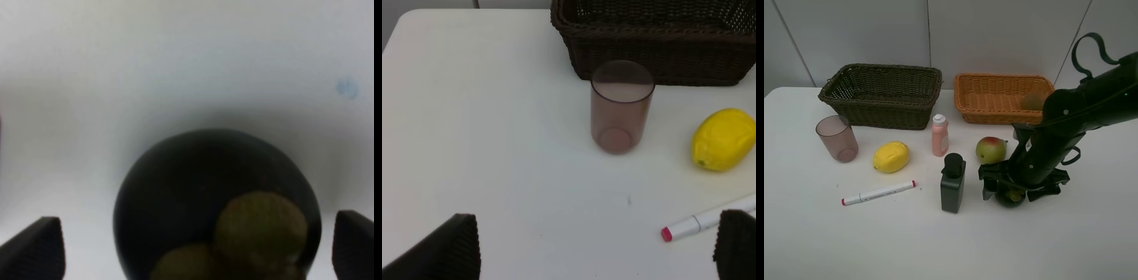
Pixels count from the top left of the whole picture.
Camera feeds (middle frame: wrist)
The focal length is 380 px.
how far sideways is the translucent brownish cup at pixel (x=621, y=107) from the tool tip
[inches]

1.3 inches to the right

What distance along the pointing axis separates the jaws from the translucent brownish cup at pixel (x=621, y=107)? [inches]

about 10.2 inches

